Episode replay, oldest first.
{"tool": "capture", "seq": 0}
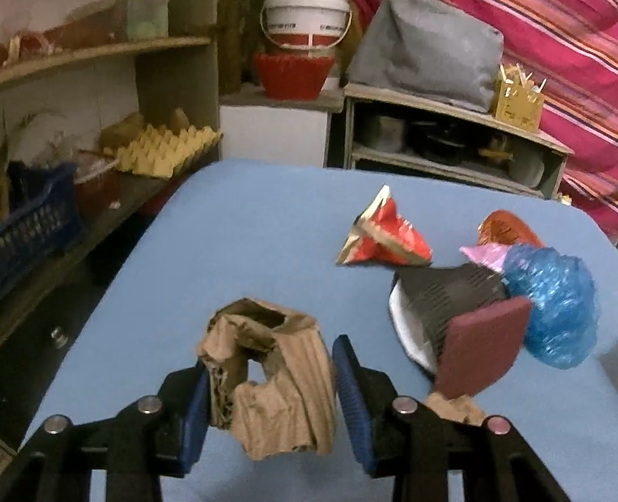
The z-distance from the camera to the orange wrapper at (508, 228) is 30 cm.
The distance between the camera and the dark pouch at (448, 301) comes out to 20 cm.
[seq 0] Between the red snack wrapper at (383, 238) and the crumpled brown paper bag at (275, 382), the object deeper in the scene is the red snack wrapper.
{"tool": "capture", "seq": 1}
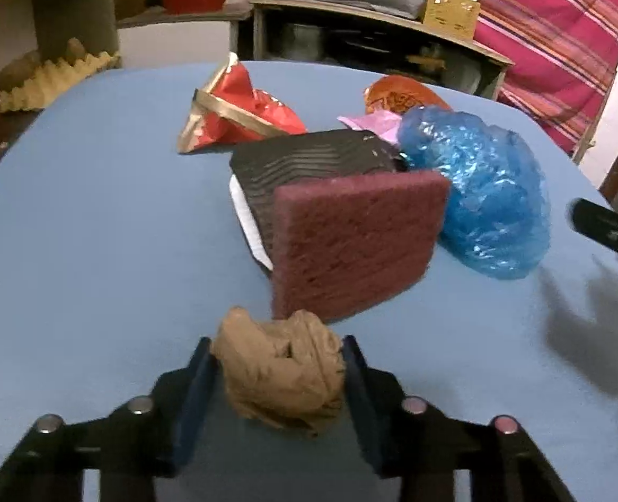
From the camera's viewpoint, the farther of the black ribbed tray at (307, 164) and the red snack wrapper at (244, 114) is the red snack wrapper.
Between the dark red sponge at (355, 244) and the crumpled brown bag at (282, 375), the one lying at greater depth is the dark red sponge.
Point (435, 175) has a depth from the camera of 14 cm.
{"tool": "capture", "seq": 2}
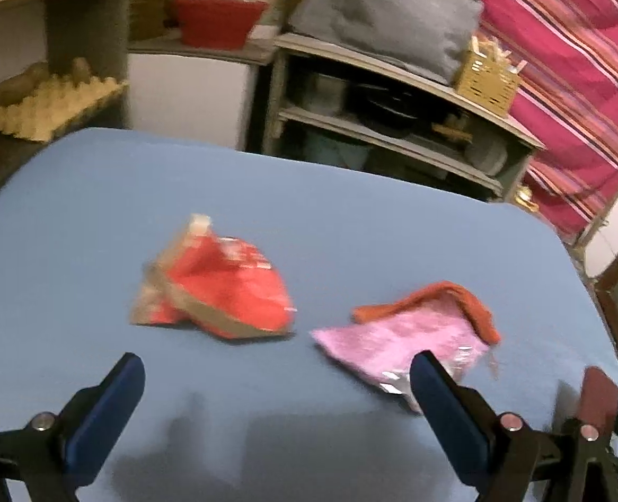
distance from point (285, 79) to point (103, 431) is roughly 84 cm
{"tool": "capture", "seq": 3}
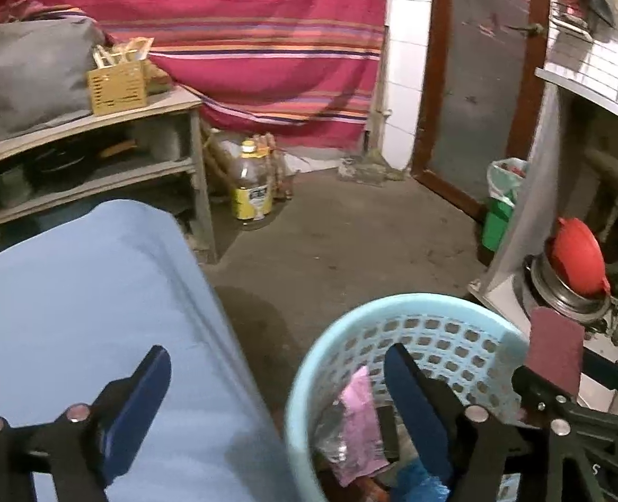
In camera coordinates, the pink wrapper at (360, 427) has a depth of 28 cm.
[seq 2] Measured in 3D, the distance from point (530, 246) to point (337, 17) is 78 cm.
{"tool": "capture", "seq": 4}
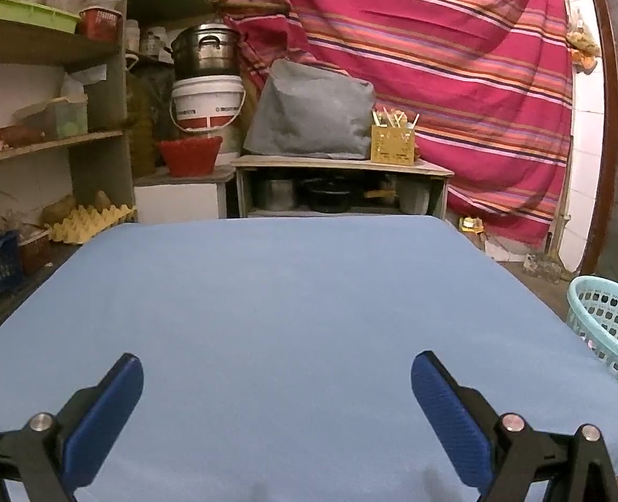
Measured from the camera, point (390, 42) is 120 cm away.
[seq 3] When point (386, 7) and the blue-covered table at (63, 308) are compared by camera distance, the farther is point (386, 7).
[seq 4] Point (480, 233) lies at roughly 139 cm from the camera.
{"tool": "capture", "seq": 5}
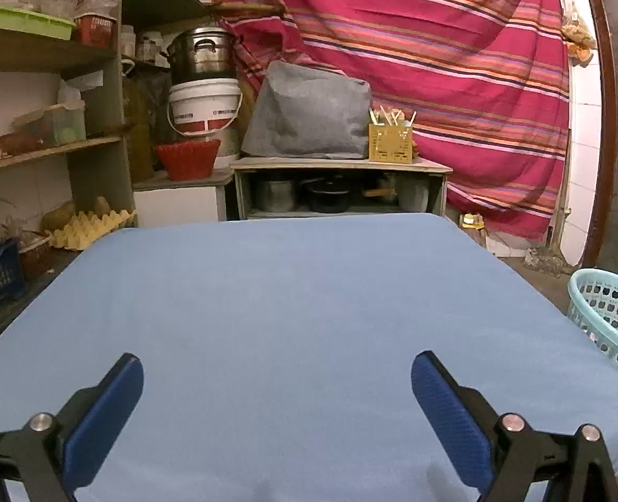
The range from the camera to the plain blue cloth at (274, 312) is 35 cm.
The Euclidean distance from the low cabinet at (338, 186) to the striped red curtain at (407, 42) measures 77 cm.
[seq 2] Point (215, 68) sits 62 cm from the camera.
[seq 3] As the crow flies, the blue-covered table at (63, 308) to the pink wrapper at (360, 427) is 33 cm.
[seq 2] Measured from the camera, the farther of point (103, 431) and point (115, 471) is point (115, 471).
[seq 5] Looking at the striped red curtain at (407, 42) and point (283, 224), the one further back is the striped red curtain at (407, 42).
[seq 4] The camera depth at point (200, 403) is 22 cm.
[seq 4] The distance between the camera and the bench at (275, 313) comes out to 35 cm.
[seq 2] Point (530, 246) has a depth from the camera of 36 cm.
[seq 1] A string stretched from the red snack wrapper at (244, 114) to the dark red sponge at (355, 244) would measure 13 cm.
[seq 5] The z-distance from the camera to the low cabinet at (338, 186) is 119 cm.
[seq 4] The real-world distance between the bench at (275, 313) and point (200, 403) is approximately 14 cm.
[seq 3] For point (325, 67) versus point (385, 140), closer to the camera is point (325, 67).
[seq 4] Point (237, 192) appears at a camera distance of 111 cm.
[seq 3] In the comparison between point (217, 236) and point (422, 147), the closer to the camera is point (217, 236).
